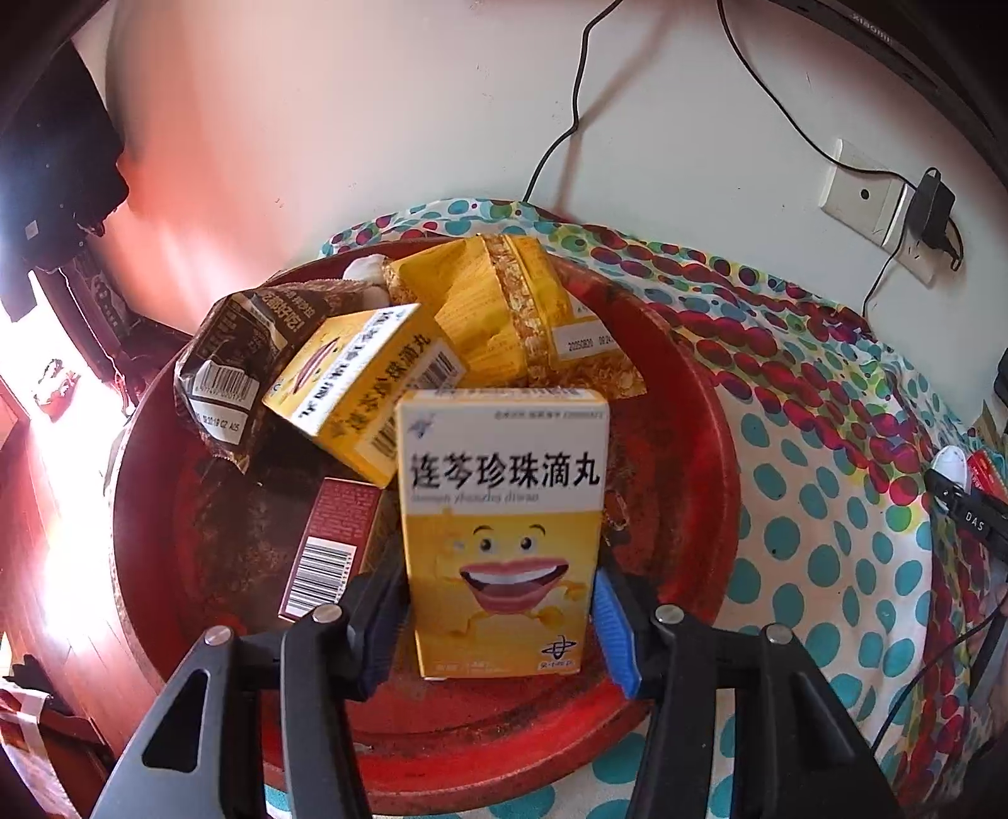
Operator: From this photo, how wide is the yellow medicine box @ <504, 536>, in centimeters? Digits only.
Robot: 4.9
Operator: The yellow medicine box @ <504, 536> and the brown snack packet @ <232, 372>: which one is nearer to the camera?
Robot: yellow medicine box
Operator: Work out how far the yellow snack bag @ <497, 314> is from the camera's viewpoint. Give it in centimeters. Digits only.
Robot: 16.1
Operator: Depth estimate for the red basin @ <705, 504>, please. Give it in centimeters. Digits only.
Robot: 15.0
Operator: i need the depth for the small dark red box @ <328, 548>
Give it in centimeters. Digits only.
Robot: 13.1
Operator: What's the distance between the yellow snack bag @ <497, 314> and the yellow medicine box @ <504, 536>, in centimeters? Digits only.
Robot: 10.3
